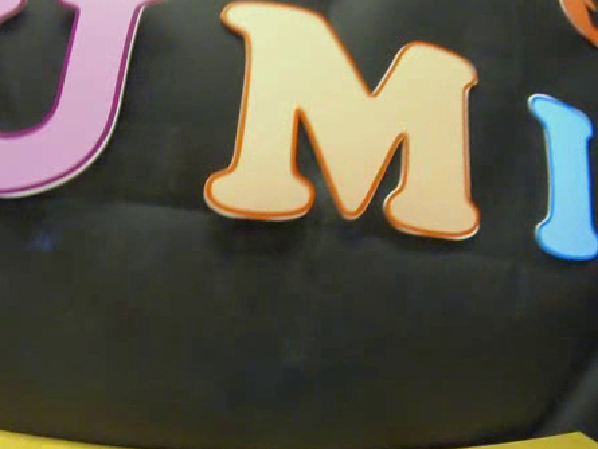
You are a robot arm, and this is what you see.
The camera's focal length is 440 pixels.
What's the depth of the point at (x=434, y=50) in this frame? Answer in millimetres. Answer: 513 millimeters.
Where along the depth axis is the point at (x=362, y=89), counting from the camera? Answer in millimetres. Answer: 472 millimeters.
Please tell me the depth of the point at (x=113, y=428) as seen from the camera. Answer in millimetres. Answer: 398 millimeters.
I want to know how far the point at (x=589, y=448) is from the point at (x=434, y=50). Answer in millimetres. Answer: 719 millimeters.
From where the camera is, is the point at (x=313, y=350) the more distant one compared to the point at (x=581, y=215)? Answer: No.
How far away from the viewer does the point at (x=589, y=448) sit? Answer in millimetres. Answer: 502 millimeters.
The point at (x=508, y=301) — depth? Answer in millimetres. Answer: 521 millimeters.
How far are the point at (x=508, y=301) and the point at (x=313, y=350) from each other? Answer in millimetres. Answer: 279 millimeters.
